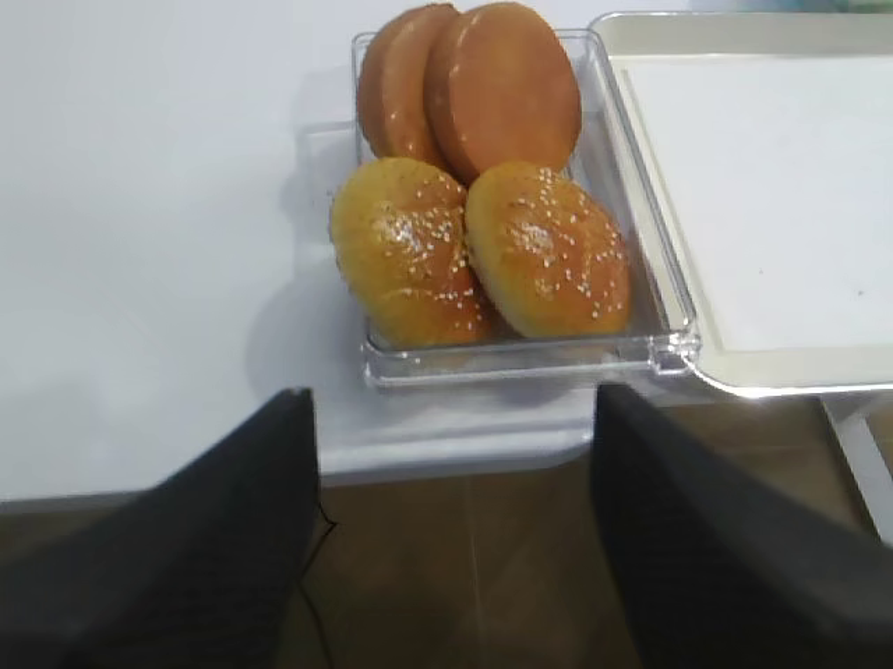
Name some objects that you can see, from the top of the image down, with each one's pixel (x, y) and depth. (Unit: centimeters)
1. brown bread bun: [501, 85], 33.1 cm
2. brown bread bun: [391, 114], 31.2 cm
3. white cutting board: [772, 176], 38.9 cm
4. brown bread bun: [398, 233], 26.5 cm
5. brown bread bun: [553, 262], 27.4 cm
6. clear plastic tray: [659, 336], 27.2 cm

